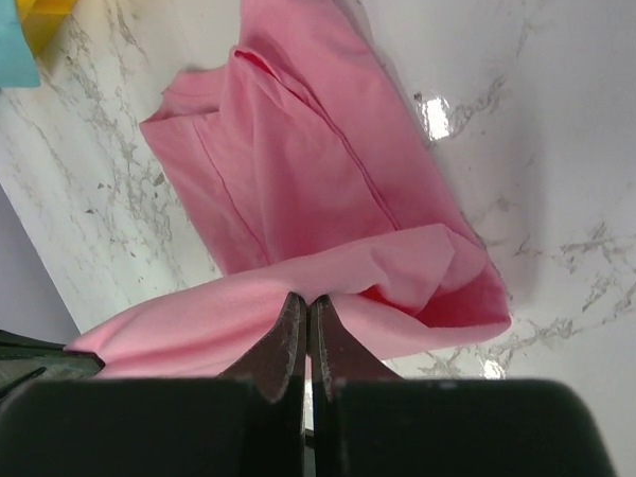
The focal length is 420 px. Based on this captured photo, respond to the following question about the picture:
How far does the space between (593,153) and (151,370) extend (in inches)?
10.95

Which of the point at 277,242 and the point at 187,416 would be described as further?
the point at 277,242

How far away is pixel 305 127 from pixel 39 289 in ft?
2.458

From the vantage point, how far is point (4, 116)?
0.575 m

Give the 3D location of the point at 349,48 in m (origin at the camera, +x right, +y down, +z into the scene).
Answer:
(0.018, -0.109, 0.238)

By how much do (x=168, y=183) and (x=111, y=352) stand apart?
0.602ft

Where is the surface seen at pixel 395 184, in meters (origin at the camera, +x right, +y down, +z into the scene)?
(0.048, -0.033, 0.256)

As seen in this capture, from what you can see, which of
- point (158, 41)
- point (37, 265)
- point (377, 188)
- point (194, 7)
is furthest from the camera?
point (37, 265)

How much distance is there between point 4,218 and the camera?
740 mm

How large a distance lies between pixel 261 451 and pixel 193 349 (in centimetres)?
19.3

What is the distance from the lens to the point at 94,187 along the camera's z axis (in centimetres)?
50.6

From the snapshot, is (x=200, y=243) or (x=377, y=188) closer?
(x=377, y=188)

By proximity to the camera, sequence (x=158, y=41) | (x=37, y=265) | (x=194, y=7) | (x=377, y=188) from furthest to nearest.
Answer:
(x=37, y=265), (x=158, y=41), (x=194, y=7), (x=377, y=188)

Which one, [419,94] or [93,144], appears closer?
[419,94]

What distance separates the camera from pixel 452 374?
30.3 centimetres

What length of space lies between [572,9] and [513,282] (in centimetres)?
14.3

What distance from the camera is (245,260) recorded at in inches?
14.03

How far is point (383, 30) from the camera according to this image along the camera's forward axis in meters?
0.232

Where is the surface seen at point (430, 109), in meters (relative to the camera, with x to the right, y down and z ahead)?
(0.064, -0.073, 0.235)

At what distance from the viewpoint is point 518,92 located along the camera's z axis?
0.676ft

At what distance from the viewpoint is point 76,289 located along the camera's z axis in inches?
27.33

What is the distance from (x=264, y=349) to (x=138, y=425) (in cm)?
6.2

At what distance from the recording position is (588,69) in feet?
0.612
